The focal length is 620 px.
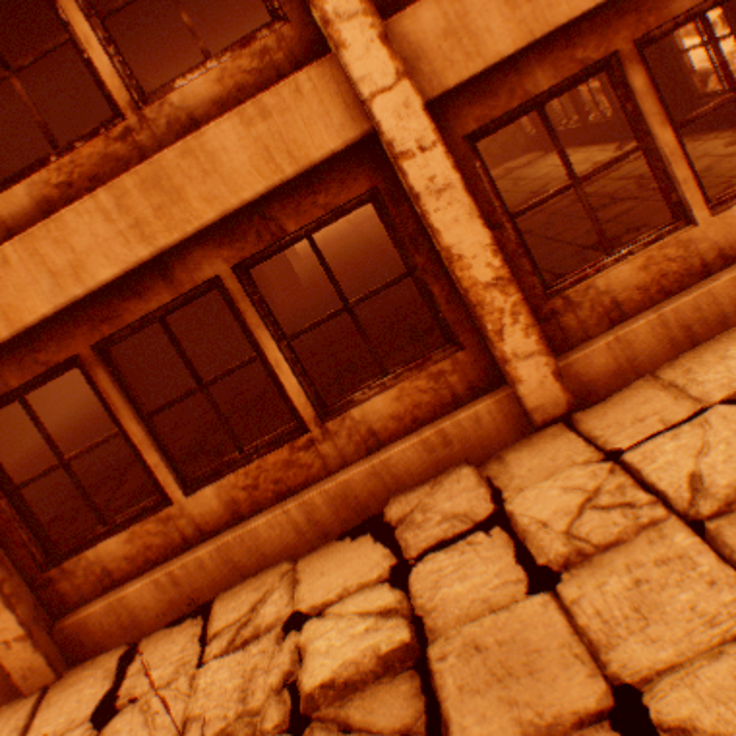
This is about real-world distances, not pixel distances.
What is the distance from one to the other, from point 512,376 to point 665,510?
1.62 meters

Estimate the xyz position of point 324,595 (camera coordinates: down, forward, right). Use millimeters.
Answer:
(1640, 4861, -359)

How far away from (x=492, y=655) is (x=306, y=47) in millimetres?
4234

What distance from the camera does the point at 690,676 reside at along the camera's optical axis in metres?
3.08

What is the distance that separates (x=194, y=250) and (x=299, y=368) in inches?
52.9

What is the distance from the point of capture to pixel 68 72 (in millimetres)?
8885

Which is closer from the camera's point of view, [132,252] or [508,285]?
[132,252]

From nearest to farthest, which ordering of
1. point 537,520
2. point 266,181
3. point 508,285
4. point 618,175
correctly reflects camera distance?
point 537,520 < point 266,181 < point 508,285 < point 618,175

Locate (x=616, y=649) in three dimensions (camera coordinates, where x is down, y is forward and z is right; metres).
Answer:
(1.32, 3.39, 1.17)

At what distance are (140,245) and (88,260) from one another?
445 millimetres

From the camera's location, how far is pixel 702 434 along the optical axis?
14.5 feet

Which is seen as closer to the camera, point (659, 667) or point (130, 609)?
point (659, 667)

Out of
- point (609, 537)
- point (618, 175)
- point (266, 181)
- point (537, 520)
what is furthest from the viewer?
point (618, 175)

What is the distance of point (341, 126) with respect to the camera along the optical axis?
461 cm

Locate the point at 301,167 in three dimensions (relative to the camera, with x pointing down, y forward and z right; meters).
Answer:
(-1.59, 4.67, -0.54)

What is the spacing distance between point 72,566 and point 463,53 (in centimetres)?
548

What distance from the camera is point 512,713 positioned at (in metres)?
3.30

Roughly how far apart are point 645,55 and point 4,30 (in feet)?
29.8

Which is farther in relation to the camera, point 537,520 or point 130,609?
point 130,609

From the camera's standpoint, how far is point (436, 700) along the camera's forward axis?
11.9ft

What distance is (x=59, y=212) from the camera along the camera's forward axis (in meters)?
4.66

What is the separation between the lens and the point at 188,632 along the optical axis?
5.32 metres

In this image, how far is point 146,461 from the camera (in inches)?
214
